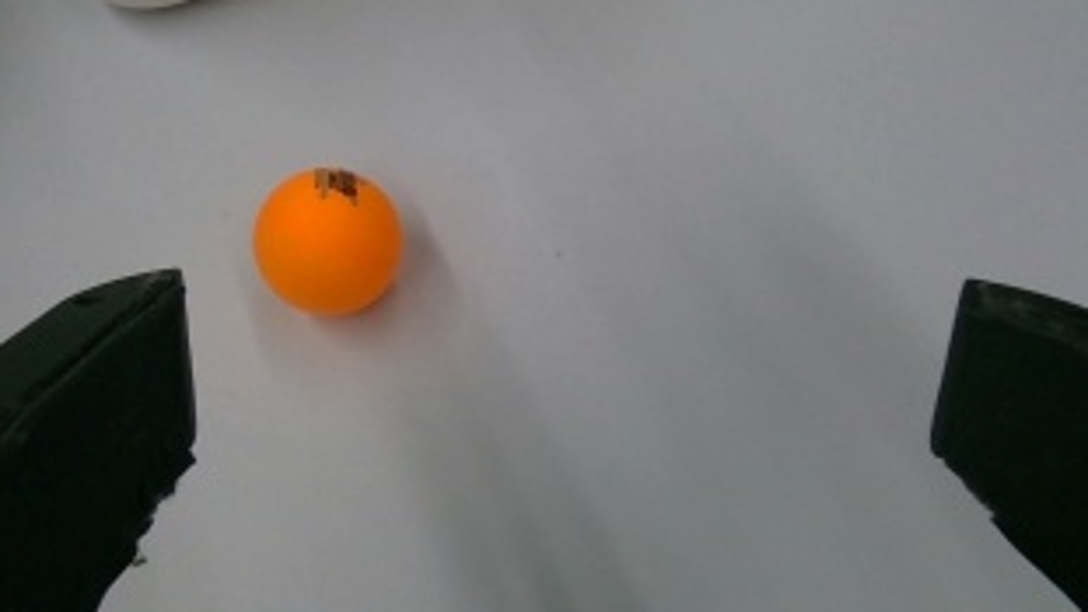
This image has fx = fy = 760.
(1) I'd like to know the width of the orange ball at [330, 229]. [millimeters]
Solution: approximately 37 mm
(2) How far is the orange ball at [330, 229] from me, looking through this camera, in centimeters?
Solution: approximately 19.3 cm
